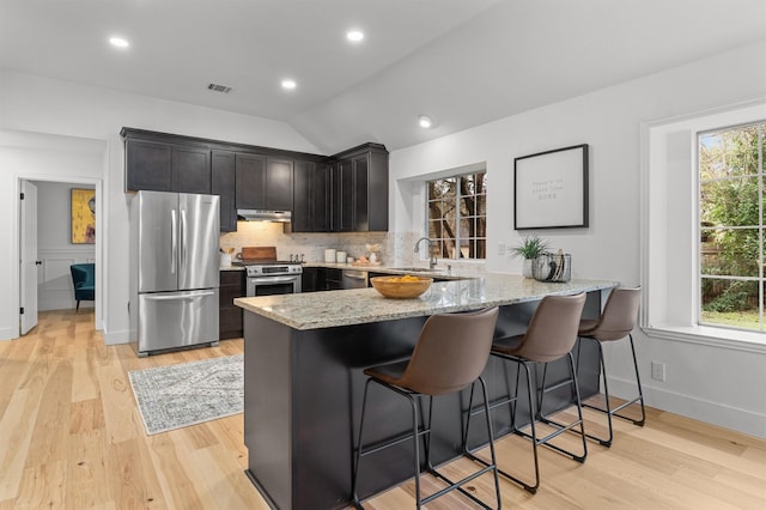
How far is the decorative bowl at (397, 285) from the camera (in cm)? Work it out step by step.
Edges: (370, 282), (432, 282)
Actual size ≈ 32.6 cm
Apparent size = 432 - 370 = 62 px
Focal length ≈ 420 px
Distance = focal length × actual size / apparent size = 420 × 32.6 / 62 = 220.8 cm
